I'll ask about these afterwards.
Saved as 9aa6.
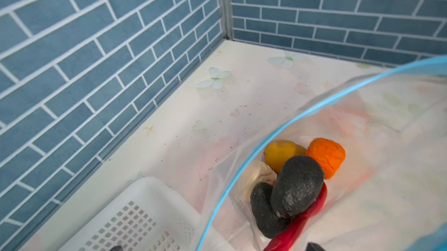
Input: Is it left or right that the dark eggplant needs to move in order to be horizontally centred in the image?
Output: left
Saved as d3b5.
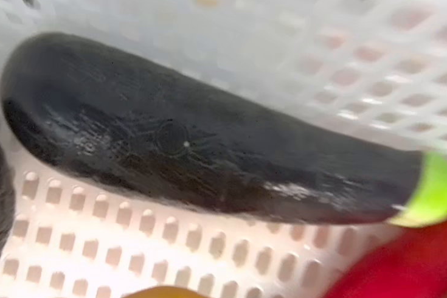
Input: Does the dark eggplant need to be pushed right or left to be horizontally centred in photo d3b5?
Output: right
